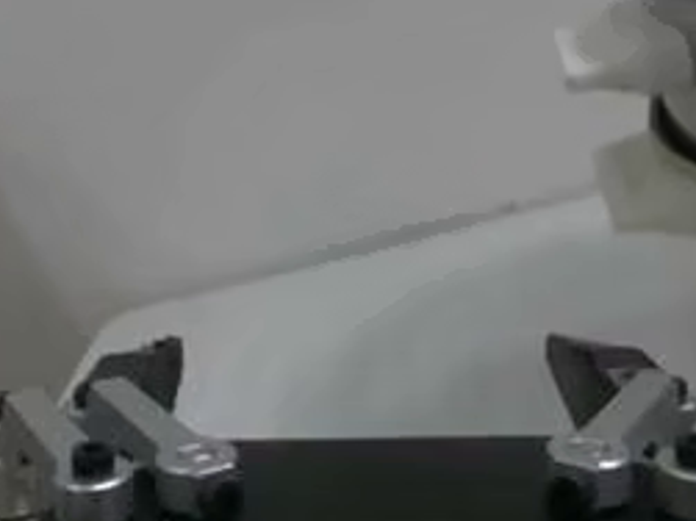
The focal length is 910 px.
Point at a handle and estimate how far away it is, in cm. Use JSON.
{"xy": [622, 51], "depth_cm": 33.6}
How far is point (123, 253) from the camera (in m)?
0.763
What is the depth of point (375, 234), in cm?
73.8
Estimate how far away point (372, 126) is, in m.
0.712
